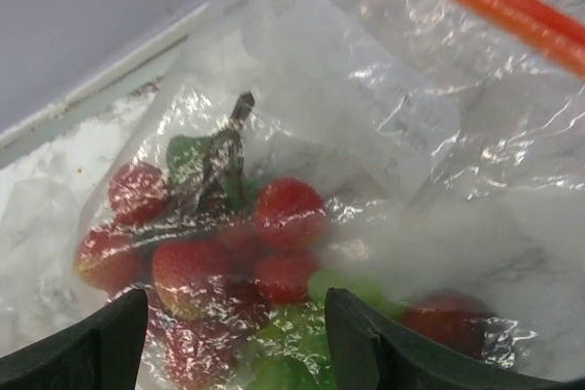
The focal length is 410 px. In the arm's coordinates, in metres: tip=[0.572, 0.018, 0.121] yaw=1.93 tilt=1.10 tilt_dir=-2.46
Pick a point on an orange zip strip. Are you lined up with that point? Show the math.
Orange zip strip: pixel (537, 24)
Going straight down, the gripper lands at: (300, 295)
Error right in the picture: about 0.100 m
Error up in the picture: about 0.084 m
Picture right, in the arm's axes = (cos(yaw), sin(yaw)) = (cos(1.93), sin(1.93)) = (-0.352, 0.936)
Picture up, in the arm's axes = (-sin(yaw), cos(yaw)) = (-0.936, -0.352)
Move = error right * picture right + error up * picture up = 0.100 * (-0.352, 0.936) + 0.084 * (-0.936, -0.352) = (-0.114, 0.064) m
Target = tip + move = (0.572, 0.018) + (-0.114, 0.064) = (0.458, 0.082) m
Distance to move = sqrt((-0.114)^2 + 0.064^2) = 0.131 m
Lined up (within 0.02 m)? 0.131 >= 0.02, so no
